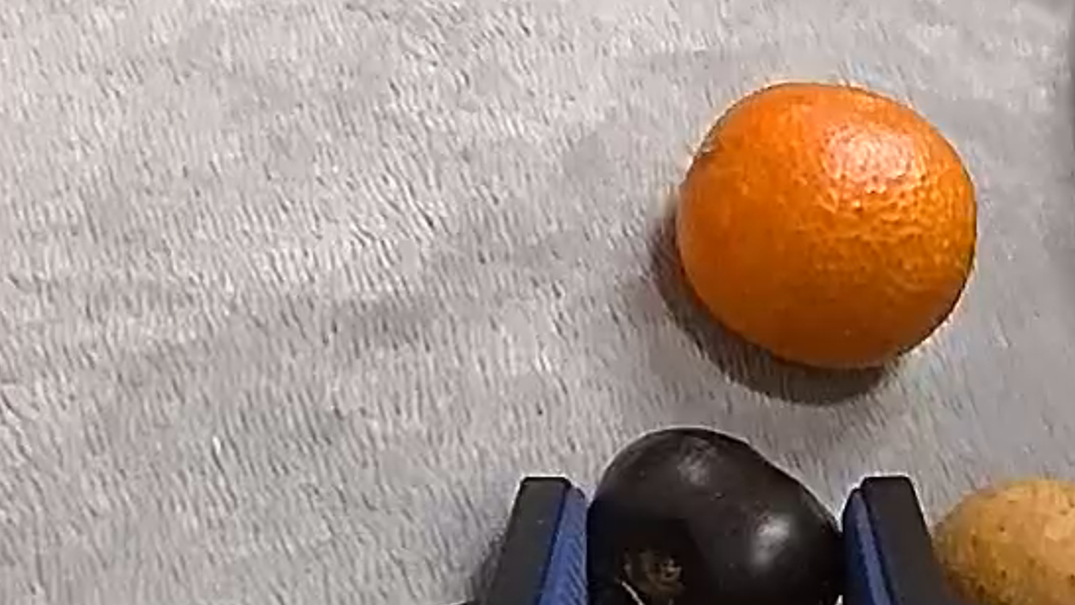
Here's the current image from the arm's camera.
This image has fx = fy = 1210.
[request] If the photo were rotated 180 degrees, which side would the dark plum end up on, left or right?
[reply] left
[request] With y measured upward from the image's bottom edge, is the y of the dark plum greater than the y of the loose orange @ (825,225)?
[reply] no
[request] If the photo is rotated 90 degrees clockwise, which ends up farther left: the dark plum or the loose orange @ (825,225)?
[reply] the dark plum
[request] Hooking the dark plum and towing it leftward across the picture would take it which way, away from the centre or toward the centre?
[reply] toward the centre
